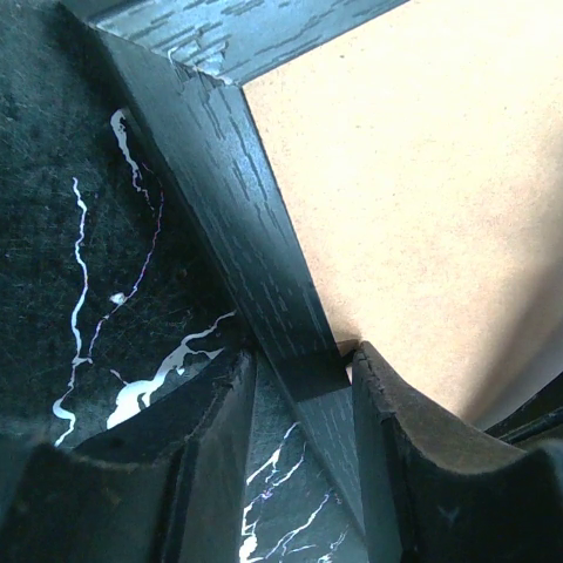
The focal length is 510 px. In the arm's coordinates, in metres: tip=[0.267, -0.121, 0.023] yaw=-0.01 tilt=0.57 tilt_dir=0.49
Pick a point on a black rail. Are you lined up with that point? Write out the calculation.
Black rail: at (221, 177)
Where the gripper would land: (302, 346)
Gap right in the image ~ -0.021 m
Gap up in the image ~ 0.059 m
Image right, in the arm's axes = (cos(yaw), sin(yaw)) = (cos(-0.01), sin(-0.01)) = (1.000, -0.010)
Image up, in the arm's axes = (-sin(yaw), cos(yaw)) = (0.010, 1.000)
Move = gap right * image right + gap up * image up = -0.021 * (1.000, -0.010) + 0.059 * (0.010, 1.000) = (-0.020, 0.059) m
Goal = tip + move = (0.267, -0.121) + (-0.020, 0.059) = (0.247, -0.062) m
Length of the move = sqrt((-0.020)**2 + 0.059**2) = 0.062 m
Lined up (within 0.02 m)? 0.062 >= 0.02, so no
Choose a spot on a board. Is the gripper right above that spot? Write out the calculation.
Board: at (479, 154)
Where the gripper would land: (302, 346)
Gap right in the image ~ 0.049 m
Gap up in the image ~ 0.052 m
Image right, in the arm's axes = (cos(yaw), sin(yaw)) = (cos(-0.01), sin(-0.01)) = (1.000, -0.010)
Image up, in the arm's axes = (-sin(yaw), cos(yaw)) = (0.010, 1.000)
Move = gap right * image right + gap up * image up = 0.049 * (1.000, -0.010) + 0.052 * (0.010, 1.000) = (0.050, 0.052) m
Goal = tip + move = (0.267, -0.121) + (0.050, 0.052) = (0.317, -0.069) m
Length of the move = sqrt(0.050**2 + 0.052**2) = 0.072 m
Lined up (within 0.02 m)? 0.072 >= 0.02, so no
